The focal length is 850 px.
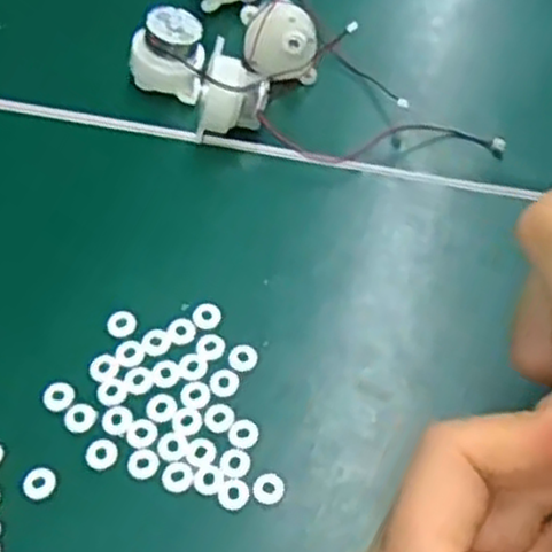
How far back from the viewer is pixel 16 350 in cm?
32.7

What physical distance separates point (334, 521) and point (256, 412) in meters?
0.048

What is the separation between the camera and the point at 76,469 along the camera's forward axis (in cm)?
30.2

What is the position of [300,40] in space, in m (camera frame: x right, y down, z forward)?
(0.011, -0.102, 0.370)

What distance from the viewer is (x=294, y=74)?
1.264ft

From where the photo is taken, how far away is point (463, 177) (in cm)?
36.5

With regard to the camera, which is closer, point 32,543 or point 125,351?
point 32,543

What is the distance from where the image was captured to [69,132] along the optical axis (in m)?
0.378

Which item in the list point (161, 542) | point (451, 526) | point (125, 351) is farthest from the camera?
point (125, 351)

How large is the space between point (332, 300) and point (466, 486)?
0.501ft

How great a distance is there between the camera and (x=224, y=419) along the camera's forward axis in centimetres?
31.0

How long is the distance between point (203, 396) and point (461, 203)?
0.137m

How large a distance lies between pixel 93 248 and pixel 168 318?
0.151ft

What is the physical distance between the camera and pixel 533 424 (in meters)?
0.197

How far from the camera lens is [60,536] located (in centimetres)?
29.0

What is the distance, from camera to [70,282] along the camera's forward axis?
0.342 metres

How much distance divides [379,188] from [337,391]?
0.095m

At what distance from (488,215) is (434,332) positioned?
0.059 metres

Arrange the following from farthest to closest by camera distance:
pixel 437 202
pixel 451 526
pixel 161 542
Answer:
pixel 437 202 > pixel 161 542 > pixel 451 526

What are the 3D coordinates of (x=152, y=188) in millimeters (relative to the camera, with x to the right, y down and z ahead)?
(-52, -37, 365)

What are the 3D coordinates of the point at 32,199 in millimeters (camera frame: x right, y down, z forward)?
(-101, -32, 361)

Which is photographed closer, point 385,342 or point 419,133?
point 385,342
